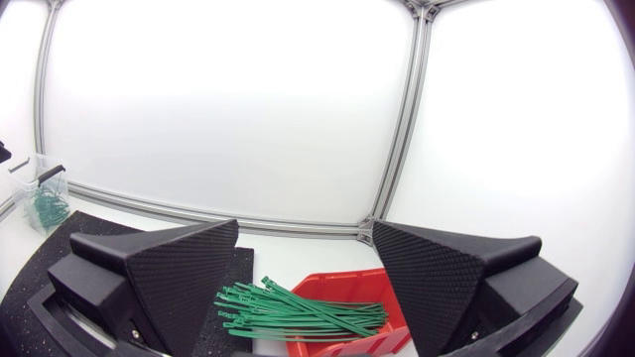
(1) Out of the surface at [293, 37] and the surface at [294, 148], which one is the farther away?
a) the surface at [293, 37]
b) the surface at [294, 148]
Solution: b) the surface at [294, 148]
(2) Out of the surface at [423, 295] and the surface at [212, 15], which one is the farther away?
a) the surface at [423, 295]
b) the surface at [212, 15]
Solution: b) the surface at [212, 15]
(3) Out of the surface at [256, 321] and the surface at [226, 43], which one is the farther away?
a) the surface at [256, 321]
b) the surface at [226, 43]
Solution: b) the surface at [226, 43]
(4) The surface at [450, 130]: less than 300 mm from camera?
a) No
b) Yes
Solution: a) No
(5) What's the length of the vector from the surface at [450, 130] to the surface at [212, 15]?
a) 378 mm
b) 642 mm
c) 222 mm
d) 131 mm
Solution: b) 642 mm
